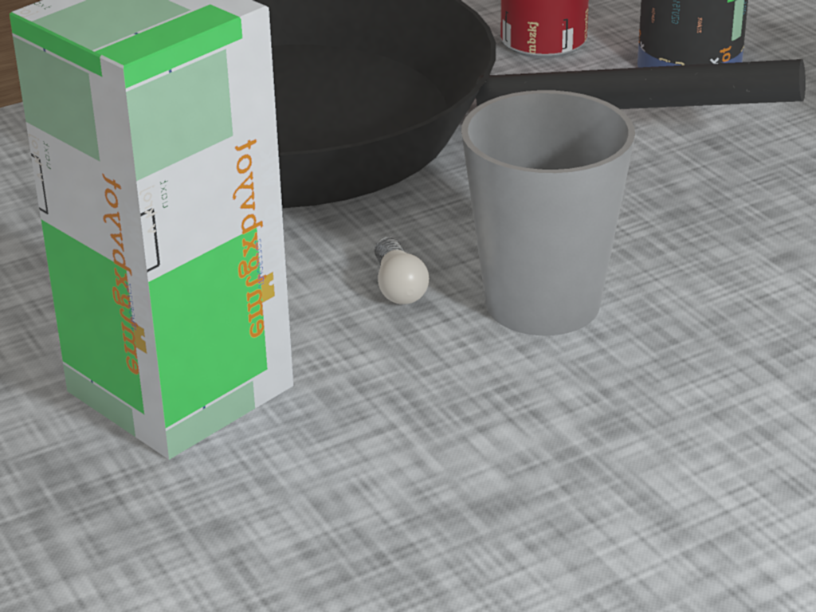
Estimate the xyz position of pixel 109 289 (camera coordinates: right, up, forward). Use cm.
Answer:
(-12.4, 0.7, 74.4)

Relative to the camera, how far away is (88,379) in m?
0.791

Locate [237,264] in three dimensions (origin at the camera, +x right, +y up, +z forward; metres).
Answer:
(-0.071, 0.018, 0.753)

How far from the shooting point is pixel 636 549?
2.355 feet

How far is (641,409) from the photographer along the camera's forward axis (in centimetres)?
79.4

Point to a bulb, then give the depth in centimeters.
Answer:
(400, 272), 85.1 centimeters

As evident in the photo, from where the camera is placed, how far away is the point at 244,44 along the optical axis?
0.706 metres

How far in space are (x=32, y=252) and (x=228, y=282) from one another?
0.647 ft

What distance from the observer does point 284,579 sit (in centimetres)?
70.7

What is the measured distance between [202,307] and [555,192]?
0.163 meters

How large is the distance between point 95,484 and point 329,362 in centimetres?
12.8

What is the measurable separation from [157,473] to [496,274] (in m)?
0.184

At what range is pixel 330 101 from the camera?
3.395 feet

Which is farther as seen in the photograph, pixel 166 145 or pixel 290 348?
pixel 290 348

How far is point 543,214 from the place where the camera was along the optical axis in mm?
795

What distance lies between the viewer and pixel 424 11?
1.066m
